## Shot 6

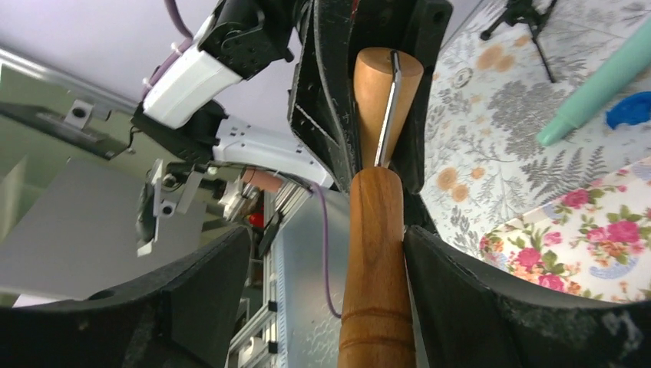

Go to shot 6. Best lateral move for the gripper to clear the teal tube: left.
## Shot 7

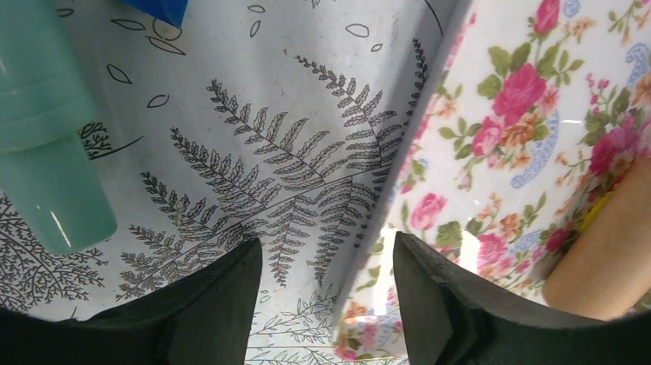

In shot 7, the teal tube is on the left.
